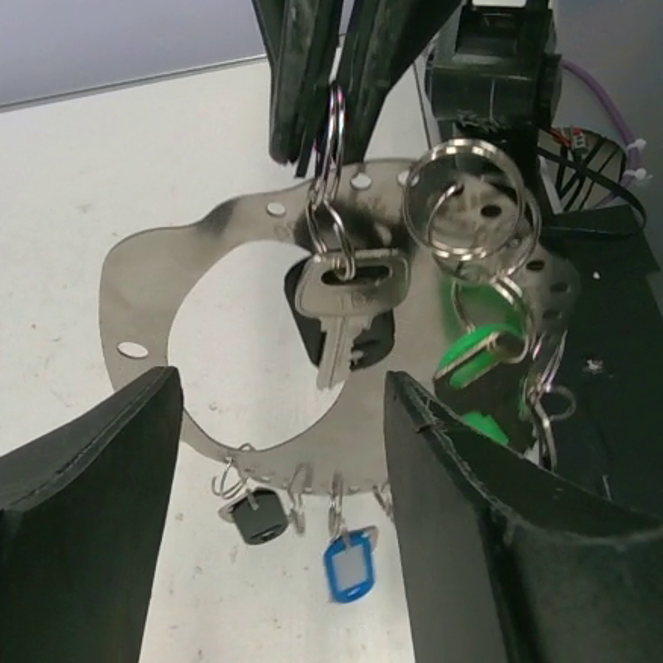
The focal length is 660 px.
(1) Depth estimate for the key @ column 344, row 303, please. Answer in cm. Answer in a sentence.
Solution: Looking through the camera, the key @ column 344, row 303 is about 13.2 cm away.
(2) Operator question: is the key @ column 344, row 303 on the right of the gripper? Answer yes or no.
Solution: yes
